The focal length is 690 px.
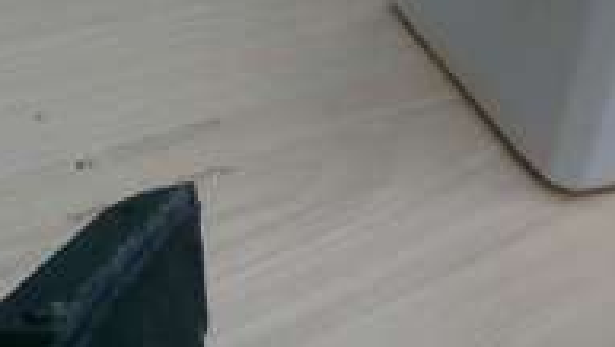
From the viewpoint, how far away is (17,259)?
0.715 feet

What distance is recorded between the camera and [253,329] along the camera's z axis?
194 mm

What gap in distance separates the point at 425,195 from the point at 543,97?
0.051 meters

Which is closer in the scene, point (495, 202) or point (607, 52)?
point (607, 52)

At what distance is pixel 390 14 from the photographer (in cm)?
32.5

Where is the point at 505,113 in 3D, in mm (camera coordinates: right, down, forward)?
(72, -22, 243)

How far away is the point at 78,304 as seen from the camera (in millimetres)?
72

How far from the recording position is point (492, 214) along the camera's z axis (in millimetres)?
223

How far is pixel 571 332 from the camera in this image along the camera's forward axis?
187 mm

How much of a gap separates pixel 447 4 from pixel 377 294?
4.91 inches

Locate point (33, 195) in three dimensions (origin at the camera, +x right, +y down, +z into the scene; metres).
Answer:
(-0.087, 0.007, 0.239)

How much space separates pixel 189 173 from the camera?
0.800ft

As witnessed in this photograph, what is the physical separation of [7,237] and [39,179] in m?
0.026

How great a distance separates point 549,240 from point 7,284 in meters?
0.162

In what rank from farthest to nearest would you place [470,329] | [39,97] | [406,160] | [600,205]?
[39,97] → [406,160] → [600,205] → [470,329]

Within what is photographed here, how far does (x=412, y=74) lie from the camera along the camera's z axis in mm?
287

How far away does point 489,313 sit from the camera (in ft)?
0.636

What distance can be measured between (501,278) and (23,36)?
0.228 metres

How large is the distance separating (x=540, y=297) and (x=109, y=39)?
0.213m

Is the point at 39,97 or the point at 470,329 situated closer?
the point at 470,329

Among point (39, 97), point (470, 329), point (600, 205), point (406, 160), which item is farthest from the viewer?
point (39, 97)

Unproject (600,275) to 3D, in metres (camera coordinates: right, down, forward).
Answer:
(0.090, 0.031, 0.201)

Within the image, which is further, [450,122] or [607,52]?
[450,122]
